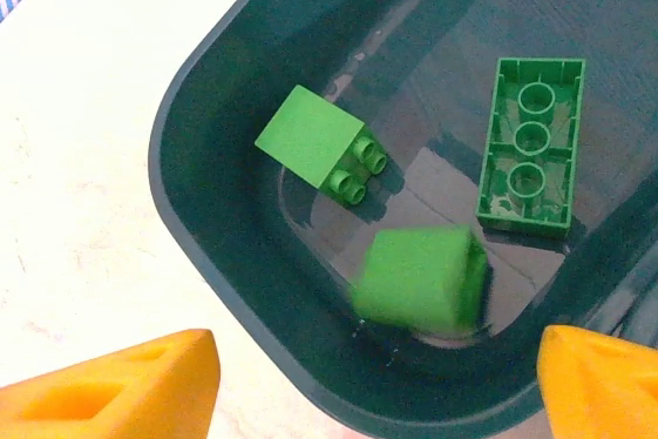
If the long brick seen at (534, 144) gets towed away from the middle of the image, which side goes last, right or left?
Left
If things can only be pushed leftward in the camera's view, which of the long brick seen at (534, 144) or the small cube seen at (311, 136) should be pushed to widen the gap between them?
The small cube
